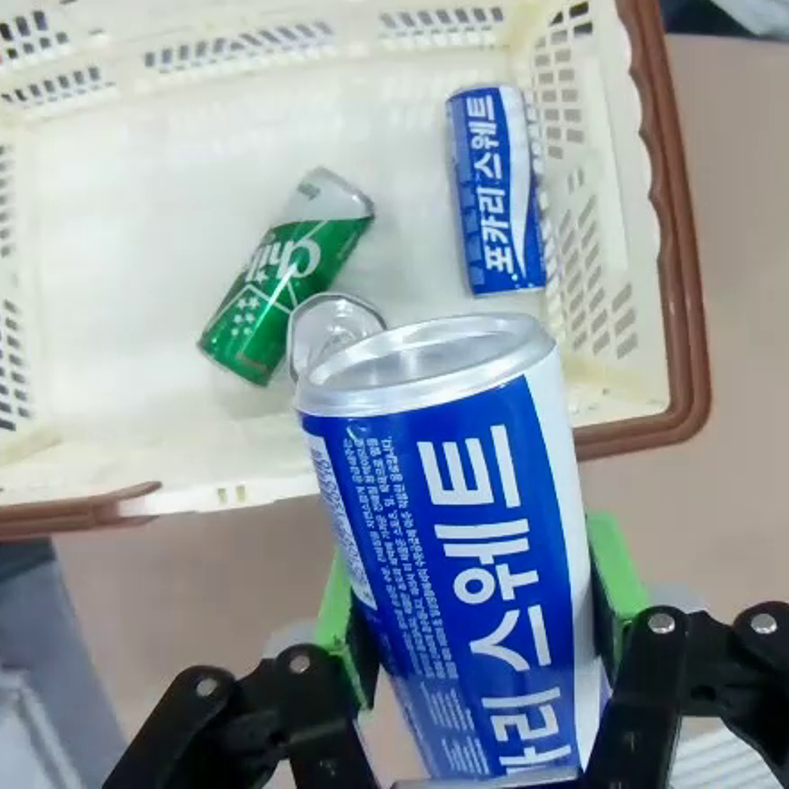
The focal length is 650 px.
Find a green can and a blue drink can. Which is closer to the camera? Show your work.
Green can: at (281, 276), depth ~ 36.6 cm
Blue drink can: at (451, 539), depth ~ 11.4 cm
Depths: 11.4 < 36.6
Closer: blue drink can
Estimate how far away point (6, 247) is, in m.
0.351
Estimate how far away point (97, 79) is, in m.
0.344
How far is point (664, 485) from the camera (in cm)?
47.6
